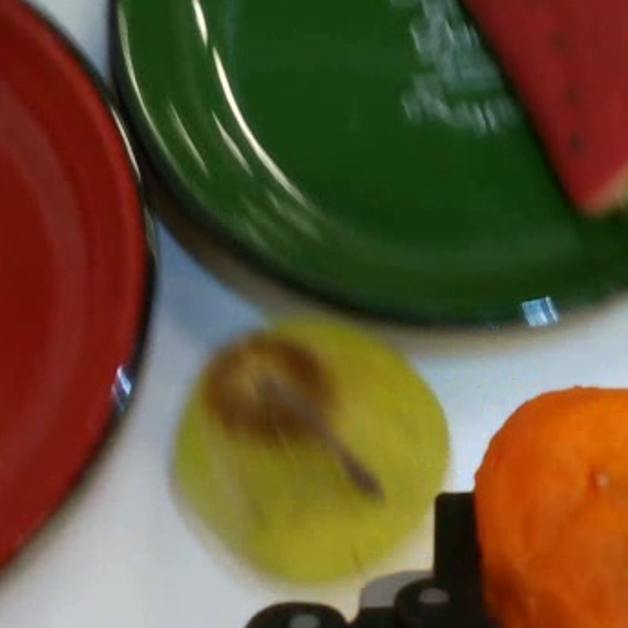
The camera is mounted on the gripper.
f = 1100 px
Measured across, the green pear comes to 6.9 centimetres.
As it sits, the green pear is 9.1 centimetres tall.
